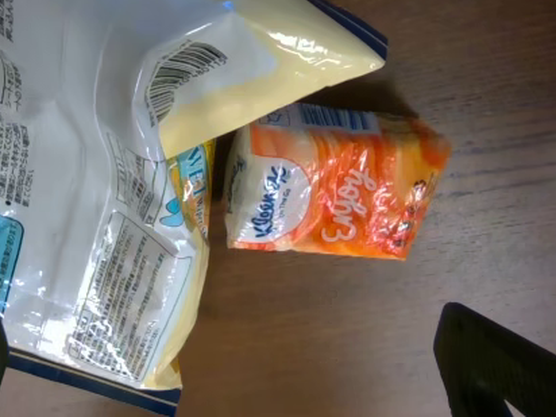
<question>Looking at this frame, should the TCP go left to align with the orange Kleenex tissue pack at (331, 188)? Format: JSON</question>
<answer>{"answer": false}</answer>
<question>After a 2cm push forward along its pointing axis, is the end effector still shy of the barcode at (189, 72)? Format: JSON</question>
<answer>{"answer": true}</answer>
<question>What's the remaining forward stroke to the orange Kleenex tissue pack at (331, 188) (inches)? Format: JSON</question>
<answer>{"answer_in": 2.7}</answer>
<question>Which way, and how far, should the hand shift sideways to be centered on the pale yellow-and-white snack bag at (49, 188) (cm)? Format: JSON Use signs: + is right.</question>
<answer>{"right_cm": -6.1}</answer>
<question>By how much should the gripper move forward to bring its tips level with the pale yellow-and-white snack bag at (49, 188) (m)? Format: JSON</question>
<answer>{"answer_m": 0.065}</answer>
